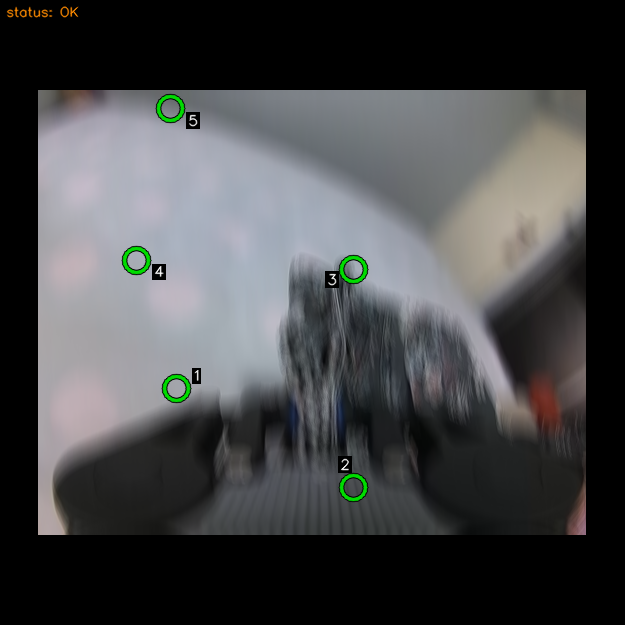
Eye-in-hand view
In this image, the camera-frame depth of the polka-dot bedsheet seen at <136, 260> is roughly 28.6 centimetres.
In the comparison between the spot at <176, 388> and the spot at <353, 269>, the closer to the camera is the spot at <176, 388>.
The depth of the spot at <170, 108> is 111.8 centimetres.
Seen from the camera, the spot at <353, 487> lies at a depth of 5.2 centimetres.
